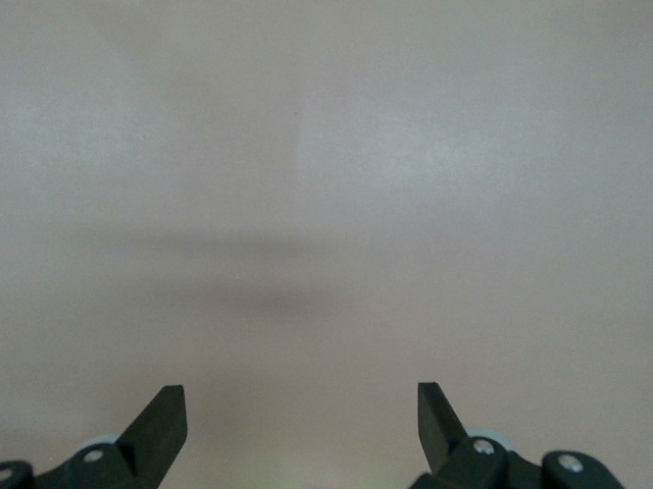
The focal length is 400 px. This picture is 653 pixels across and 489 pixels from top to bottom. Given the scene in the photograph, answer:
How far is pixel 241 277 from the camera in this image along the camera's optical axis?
64.6 centimetres

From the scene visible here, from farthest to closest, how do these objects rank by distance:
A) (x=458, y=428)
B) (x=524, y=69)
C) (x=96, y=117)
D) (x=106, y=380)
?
(x=106, y=380), (x=96, y=117), (x=524, y=69), (x=458, y=428)

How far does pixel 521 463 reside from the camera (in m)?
0.106

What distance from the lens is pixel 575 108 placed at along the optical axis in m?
0.578

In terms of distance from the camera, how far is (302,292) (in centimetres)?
64.3

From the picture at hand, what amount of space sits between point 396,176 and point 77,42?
21.32 inches

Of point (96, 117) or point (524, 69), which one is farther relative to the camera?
point (96, 117)

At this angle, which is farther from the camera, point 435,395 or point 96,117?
point 96,117

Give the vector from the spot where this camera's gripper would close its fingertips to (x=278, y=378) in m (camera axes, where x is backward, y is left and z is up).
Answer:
(-0.502, 0.075, -0.164)

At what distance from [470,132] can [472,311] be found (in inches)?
10.94

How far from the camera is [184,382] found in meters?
0.677

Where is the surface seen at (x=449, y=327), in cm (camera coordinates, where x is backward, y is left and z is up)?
(-63.5, -19.4, -13.1)

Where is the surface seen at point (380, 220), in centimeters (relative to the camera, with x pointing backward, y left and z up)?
(-61.9, -8.0, 4.0)

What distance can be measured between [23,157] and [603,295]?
0.958 meters

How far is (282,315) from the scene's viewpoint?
65.0cm

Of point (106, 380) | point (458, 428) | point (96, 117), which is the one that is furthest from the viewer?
point (106, 380)

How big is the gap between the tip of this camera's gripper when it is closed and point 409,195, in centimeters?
48.7

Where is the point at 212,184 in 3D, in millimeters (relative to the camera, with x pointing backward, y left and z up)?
(-629, 185, 98)

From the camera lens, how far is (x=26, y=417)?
707mm

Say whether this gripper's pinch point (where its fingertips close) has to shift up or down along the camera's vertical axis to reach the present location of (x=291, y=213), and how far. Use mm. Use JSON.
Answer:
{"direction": "up", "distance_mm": 112}

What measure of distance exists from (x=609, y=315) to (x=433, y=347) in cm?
28.0

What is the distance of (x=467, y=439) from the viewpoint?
0.374 feet

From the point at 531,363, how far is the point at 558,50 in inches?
18.89

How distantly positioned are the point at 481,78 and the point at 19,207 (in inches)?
30.27

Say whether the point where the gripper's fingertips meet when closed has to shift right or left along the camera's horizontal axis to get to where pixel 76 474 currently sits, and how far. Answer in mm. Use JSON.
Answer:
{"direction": "left", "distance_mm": 53}

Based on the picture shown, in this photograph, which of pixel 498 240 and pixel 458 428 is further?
pixel 498 240

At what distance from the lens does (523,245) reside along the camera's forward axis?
2.001ft
